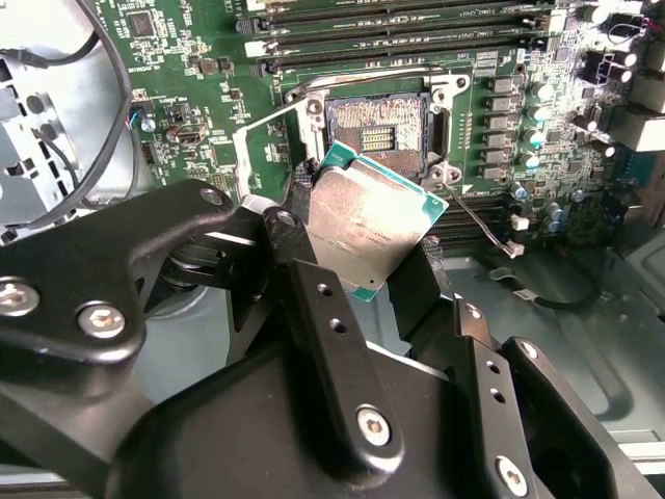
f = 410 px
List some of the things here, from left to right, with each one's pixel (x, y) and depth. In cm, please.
1. black cable: [25, 56]; 22.3 cm
2. silver capacitor: [148, 126]; 24.0 cm
3. black RAM slot: [284, 63]; 21.9 cm
4. metal CPU socket: [390, 130]; 24.0 cm
5. green motherboard: [496, 102]; 22.9 cm
6. black RAM slot: [498, 23]; 21.0 cm
7. black cable: [505, 277]; 27.1 cm
8. silver capacitor: [517, 190]; 25.7 cm
9. silver capacitor: [542, 90]; 22.7 cm
10. silver capacitor: [555, 212]; 26.4 cm
11. silver capacitor: [582, 122]; 23.6 cm
12. silver capacitor: [606, 150]; 23.8 cm
13. silver capacitor: [624, 59]; 21.1 cm

